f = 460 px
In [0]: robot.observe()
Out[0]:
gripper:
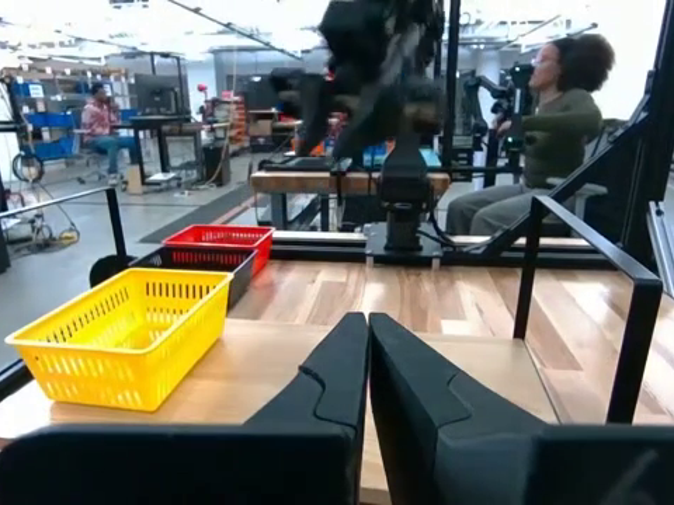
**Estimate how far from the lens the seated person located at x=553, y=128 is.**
~150.6 cm

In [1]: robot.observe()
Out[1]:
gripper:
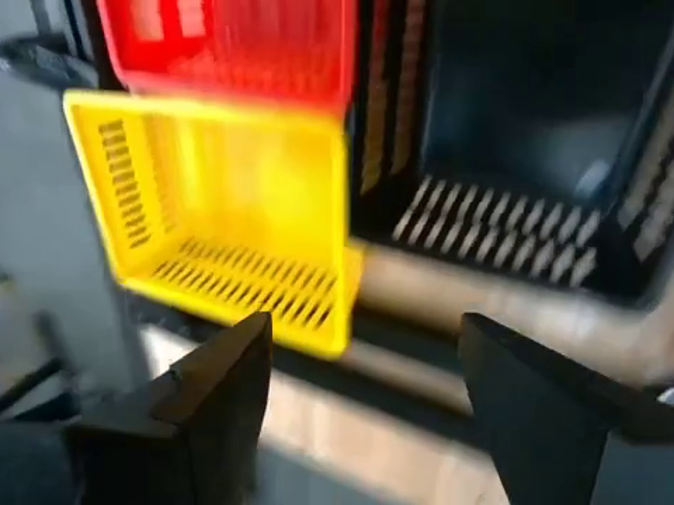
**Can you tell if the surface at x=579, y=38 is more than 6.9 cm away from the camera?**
Yes

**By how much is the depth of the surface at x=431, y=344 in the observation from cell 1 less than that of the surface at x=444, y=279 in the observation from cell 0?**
42.6 cm

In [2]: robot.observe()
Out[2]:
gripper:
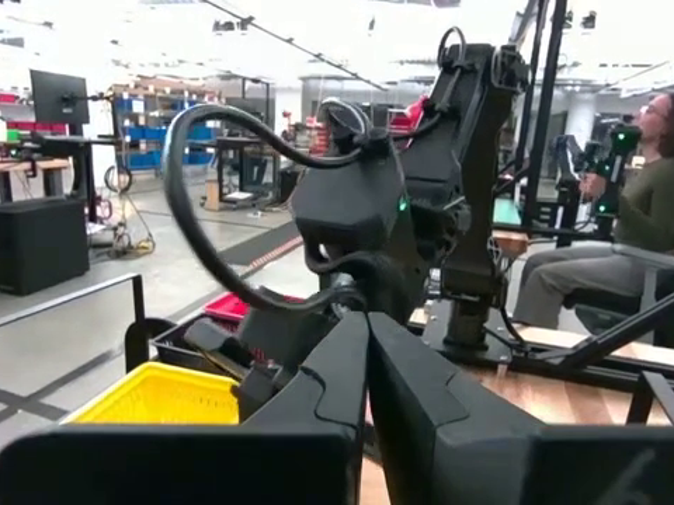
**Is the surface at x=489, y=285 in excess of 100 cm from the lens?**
No

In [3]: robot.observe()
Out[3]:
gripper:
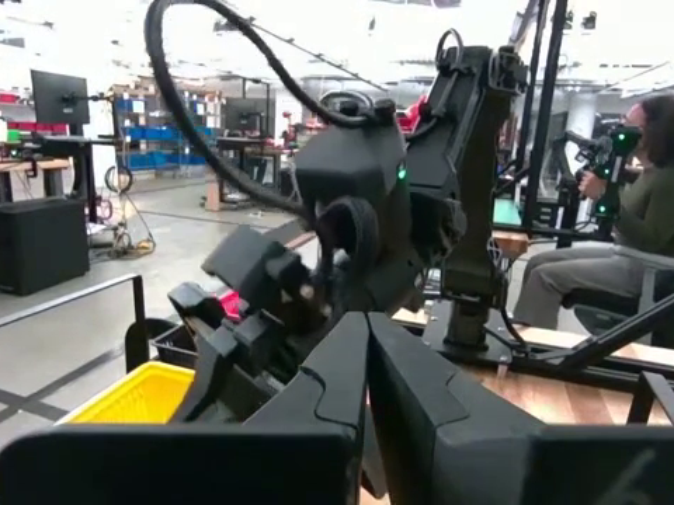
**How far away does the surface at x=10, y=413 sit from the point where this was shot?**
~166.8 cm

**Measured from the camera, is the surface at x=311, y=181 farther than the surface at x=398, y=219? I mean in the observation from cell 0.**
Yes

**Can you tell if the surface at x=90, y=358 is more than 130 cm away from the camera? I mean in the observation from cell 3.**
Yes

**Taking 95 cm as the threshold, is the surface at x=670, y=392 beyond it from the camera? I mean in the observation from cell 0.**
No

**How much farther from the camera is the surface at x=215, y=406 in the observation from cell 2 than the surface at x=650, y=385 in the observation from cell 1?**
16.2 cm

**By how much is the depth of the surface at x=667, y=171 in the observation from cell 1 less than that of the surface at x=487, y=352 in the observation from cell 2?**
48.4 cm

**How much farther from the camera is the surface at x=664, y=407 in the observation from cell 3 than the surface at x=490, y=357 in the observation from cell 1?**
16.5 cm

